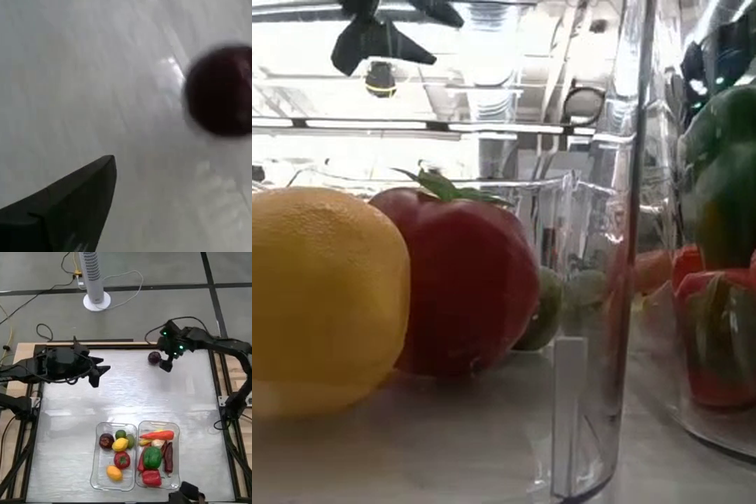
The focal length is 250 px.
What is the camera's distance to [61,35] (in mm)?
240

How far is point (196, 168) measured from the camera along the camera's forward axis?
0.700 feet

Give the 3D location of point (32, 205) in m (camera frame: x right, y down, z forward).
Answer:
(-0.023, 0.020, 0.070)

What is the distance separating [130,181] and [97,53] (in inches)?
4.59

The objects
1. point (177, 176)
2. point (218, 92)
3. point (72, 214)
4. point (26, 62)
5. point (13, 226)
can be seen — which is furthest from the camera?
point (26, 62)

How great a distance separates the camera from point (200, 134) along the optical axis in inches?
8.44

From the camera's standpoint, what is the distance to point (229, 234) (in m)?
0.21

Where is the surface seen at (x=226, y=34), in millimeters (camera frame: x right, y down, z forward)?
(90, -84, 216)

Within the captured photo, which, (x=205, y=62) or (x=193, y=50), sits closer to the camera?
(x=205, y=62)

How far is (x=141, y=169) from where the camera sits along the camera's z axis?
0.22m

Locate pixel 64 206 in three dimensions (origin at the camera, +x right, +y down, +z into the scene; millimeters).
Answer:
(-16, 22, 71)

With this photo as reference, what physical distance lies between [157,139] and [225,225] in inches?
3.77

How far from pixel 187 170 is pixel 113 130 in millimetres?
74

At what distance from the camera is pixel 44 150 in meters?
0.23

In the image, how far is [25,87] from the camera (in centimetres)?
24.1

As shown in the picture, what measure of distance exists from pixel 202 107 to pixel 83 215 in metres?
0.14

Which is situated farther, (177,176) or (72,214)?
(177,176)

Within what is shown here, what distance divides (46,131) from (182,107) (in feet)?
0.40

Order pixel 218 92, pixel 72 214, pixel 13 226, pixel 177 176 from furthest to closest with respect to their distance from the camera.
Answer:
pixel 177 176 → pixel 218 92 → pixel 72 214 → pixel 13 226

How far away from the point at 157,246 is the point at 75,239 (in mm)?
160

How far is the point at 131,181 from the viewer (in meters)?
0.22

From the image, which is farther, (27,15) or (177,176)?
(27,15)

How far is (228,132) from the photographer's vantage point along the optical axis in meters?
0.18
